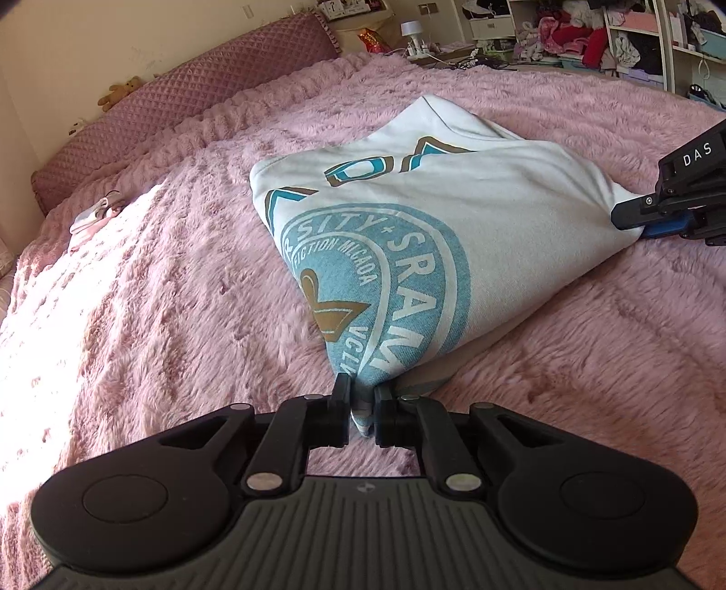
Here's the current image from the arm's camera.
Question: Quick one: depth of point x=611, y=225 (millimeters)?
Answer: 180 millimeters.

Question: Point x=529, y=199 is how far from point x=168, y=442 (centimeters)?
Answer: 23.1 centimeters.

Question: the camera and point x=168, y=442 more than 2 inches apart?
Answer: Yes.

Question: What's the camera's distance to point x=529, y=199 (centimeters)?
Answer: 20.1 centimeters.

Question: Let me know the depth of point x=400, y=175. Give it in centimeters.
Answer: 27.4 centimeters.

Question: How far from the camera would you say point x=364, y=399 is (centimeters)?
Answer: 13.4 centimeters.

